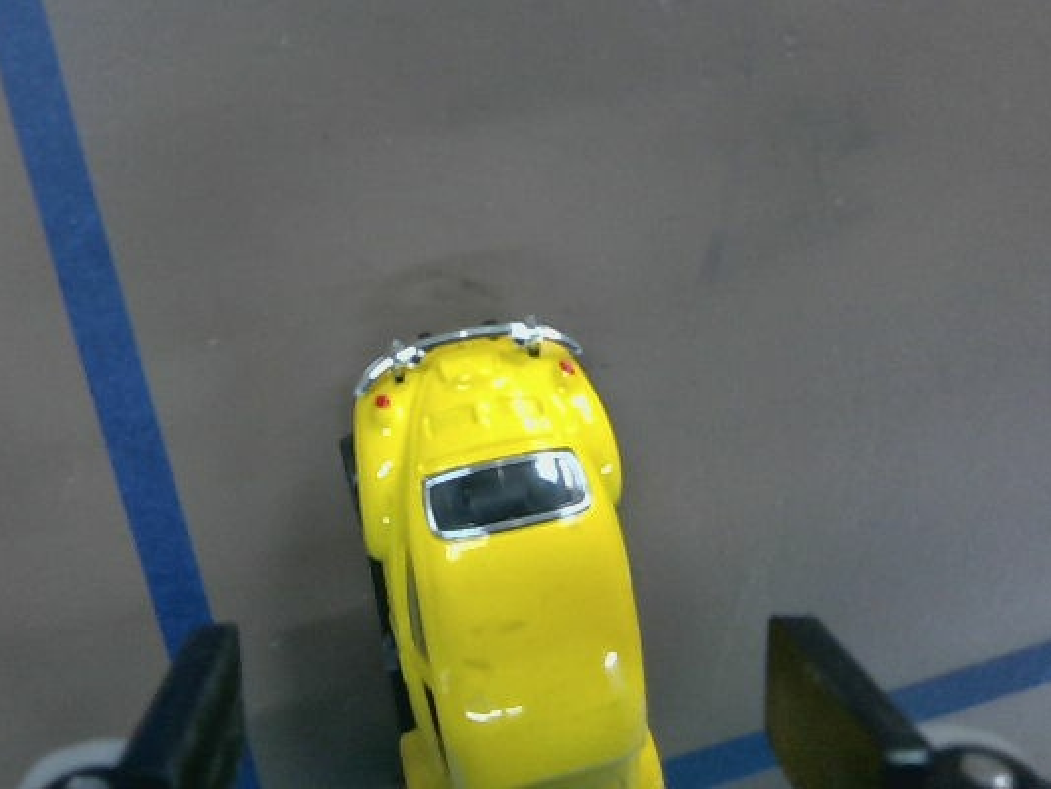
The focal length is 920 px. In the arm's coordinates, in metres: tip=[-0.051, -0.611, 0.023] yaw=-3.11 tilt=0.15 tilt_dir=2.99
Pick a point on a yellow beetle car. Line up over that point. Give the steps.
Yellow beetle car: at (480, 456)
Going straight down, the gripper lands at: (500, 651)
Offset right in the image ≈ -0.004 m
Offset up in the image ≈ 0.036 m
Image right, in the arm's axes = (cos(yaw), sin(yaw)) = (cos(-3.11), sin(-3.11)) = (-1.000, -0.032)
Image up, in the arm's axes = (-sin(yaw), cos(yaw)) = (0.032, -1.000)
Move = offset right × image right + offset up × image up = -0.004 × (-1.000, -0.032) + 0.036 × (0.032, -1.000) = (0.005, -0.036) m
Goal = tip + move = (-0.051, -0.611) + (0.005, -0.036) = (-0.046, -0.647) m
Distance to move = √(0.005² + (-0.036)²) = 0.036 m
Lined up before the move (within 0.02 m)? 0.036 ≥ 0.02, so no
